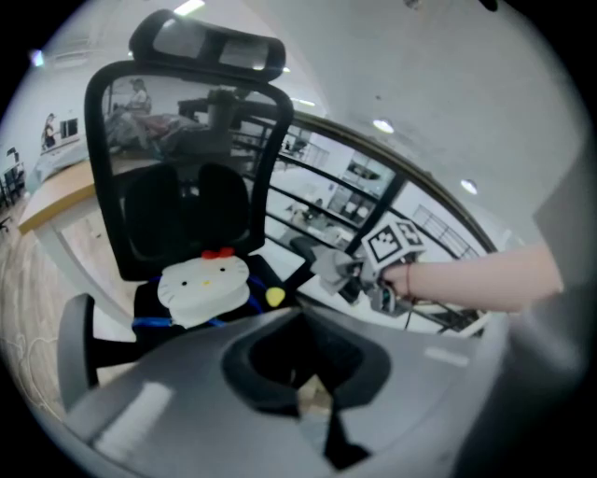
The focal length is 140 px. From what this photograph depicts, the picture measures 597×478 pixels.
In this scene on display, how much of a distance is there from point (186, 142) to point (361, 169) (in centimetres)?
70.4

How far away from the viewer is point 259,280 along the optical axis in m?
0.445

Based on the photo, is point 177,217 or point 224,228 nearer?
point 177,217

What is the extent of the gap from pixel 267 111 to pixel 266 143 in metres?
0.088

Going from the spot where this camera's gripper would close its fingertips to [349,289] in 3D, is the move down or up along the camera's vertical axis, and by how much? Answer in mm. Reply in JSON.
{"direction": "down", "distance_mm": 68}

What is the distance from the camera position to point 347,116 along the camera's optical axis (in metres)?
3.309

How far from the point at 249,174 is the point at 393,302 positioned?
1.463ft

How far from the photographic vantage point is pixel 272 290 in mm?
411

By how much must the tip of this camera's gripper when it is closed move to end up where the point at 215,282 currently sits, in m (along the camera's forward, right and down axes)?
(0.191, -0.214, 0.049)

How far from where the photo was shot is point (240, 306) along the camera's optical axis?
0.371 meters

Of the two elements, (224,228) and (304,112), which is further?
(304,112)

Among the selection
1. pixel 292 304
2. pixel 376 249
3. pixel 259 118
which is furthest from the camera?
pixel 292 304

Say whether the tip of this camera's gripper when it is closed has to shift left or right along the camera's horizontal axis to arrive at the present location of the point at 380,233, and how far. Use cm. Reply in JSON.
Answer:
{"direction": "right", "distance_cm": 12.8}

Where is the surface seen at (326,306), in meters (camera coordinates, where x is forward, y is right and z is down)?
(0.918, 0.180, 0.466)

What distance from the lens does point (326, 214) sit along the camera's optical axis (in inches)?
29.82

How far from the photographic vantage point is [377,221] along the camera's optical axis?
0.666 meters

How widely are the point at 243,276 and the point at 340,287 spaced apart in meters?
0.248

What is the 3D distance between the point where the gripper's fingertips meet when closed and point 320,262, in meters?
0.257

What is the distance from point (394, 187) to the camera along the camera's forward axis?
1.838 ft

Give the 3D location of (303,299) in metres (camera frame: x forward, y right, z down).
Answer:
(0.931, 0.024, 0.412)

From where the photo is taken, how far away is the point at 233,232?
0.404 metres

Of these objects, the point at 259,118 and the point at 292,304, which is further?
the point at 292,304

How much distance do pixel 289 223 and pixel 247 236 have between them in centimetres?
43.9

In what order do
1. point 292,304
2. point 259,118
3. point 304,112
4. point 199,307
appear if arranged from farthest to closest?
point 304,112 > point 292,304 > point 259,118 > point 199,307

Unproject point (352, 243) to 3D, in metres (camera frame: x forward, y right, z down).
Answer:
(0.775, 0.298, 0.018)

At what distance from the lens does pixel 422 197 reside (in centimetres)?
55.7
